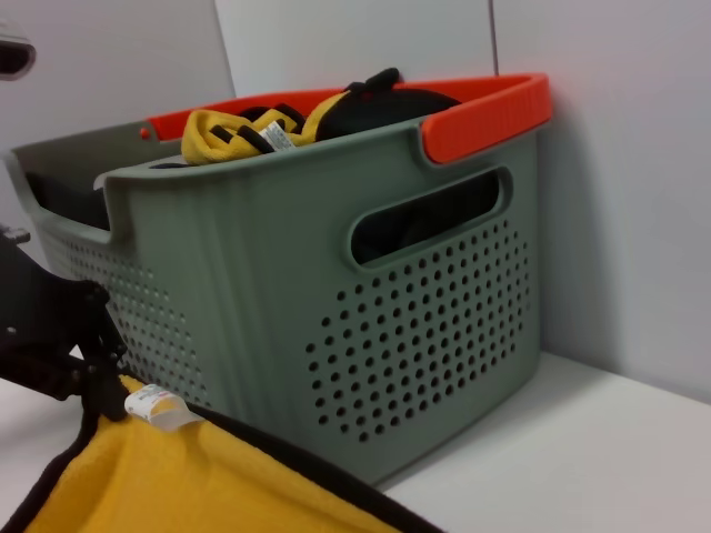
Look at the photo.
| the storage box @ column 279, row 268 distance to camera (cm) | 29.7 |
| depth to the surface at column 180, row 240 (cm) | 29.7 |
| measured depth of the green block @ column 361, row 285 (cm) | Not in the image |
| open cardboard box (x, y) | No open cardboard box in this image |
